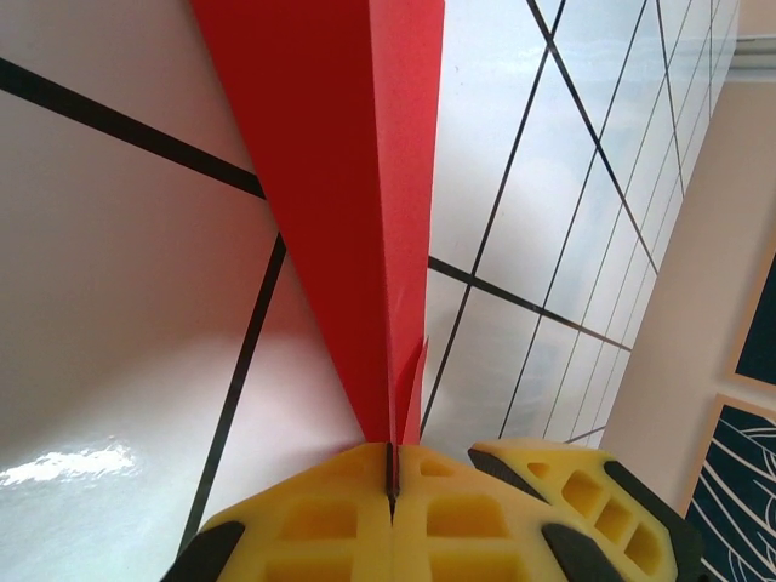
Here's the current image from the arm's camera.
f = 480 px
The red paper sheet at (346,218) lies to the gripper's left.
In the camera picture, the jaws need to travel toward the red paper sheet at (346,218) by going up.
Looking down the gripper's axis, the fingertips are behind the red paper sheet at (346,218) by 33 millimeters.
